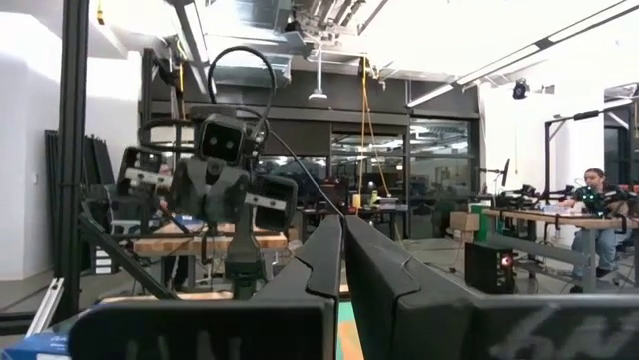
How far from the camera would you say the point at column 521, row 180 is (meters)? A rough figure will do.
4.2 metres
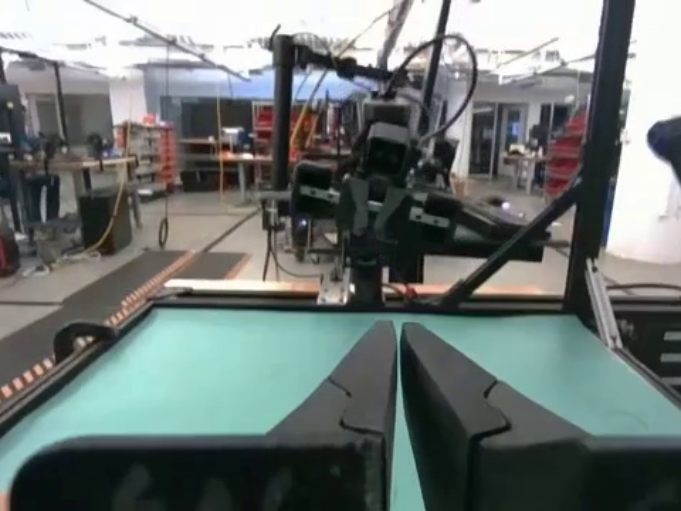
How far from the camera would you say the point at column 73, row 232 is (meters)? A rough figure will do.
3.8 metres
